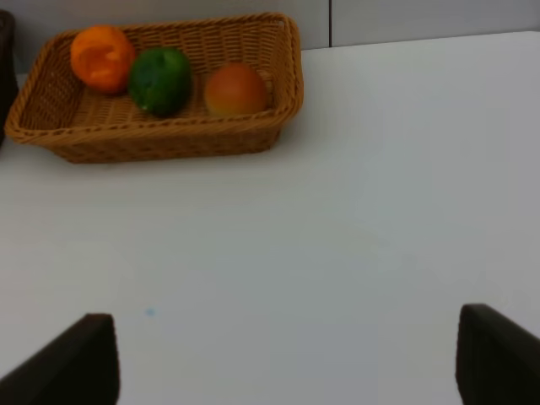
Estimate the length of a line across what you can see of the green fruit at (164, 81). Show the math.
Physical size ~ 6.7 cm
Opposite edges: (129, 77), (191, 85)
Size in pixels = sqrt((191 - 129)**2 + (85 - 77)**2) = 63 px
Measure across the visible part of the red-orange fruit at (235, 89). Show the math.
Physical size ~ 6.7 cm
Opposite edges: (204, 89), (267, 89)
Size in pixels = 267 - 204 = 63 px
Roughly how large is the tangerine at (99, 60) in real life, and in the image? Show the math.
Physical size ~ 6.9 cm
Opposite edges: (91, 87), (110, 27)
Size in pixels = sqrt((110 - 91)**2 + (87 - 27)**2) = 63 px
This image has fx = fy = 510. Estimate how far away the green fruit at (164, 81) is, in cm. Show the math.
Depth = focal length * physical size / size in pixels = 510 * 6.7 / 63 = 54.2 cm
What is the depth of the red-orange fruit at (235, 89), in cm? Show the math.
Depth = focal length * physical size / size in pixels = 510 * 6.7 / 63 = 54.2 cm
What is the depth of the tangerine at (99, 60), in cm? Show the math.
Depth = focal length * physical size / size in pixels = 510 * 6.9 / 63 = 55.9 cm
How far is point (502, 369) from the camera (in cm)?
9.8
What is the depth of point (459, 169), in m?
0.491
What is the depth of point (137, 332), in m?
0.415
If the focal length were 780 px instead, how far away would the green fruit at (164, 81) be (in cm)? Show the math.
Depth = focal length * physical size / size in pixels = 780 * 6.7 / 63 = 83.0 cm
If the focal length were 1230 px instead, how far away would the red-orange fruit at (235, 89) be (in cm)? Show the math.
Depth = focal length * physical size / size in pixels = 1230 * 6.7 / 63 = 130.8 cm
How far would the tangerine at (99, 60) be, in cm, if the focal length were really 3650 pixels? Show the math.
Depth = focal length * physical size / size in pixels = 3650 * 6.9 / 63 = 399.8 cm
